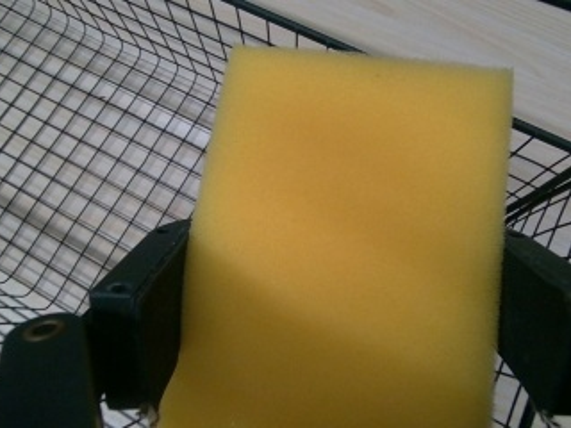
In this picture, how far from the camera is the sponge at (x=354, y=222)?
82 millimetres
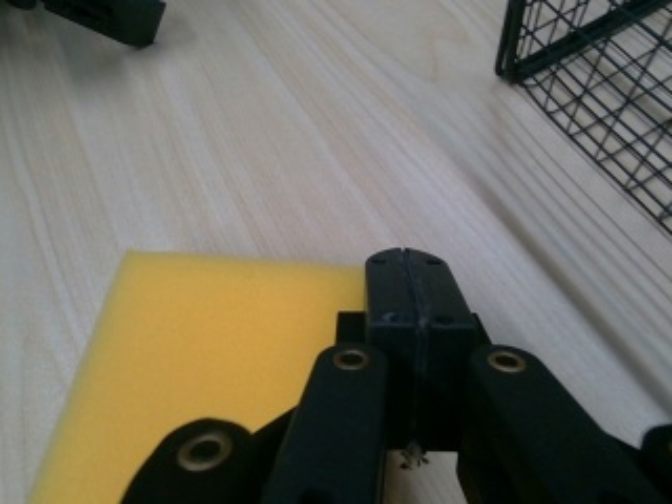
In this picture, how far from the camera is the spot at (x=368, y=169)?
160 millimetres
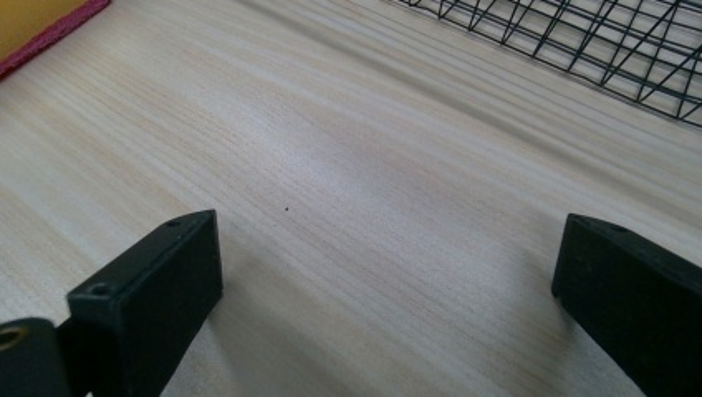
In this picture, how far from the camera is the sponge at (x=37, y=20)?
132 millimetres
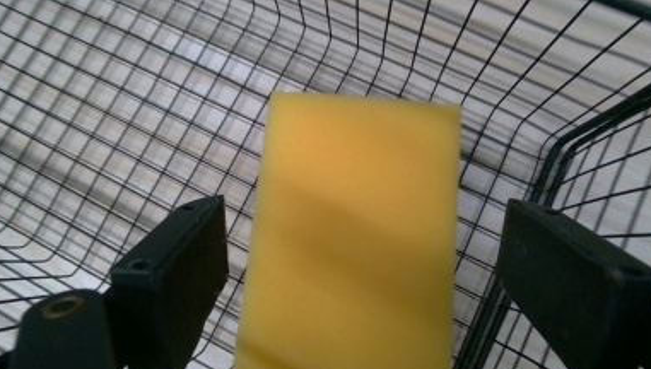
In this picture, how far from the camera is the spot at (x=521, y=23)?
175 millimetres
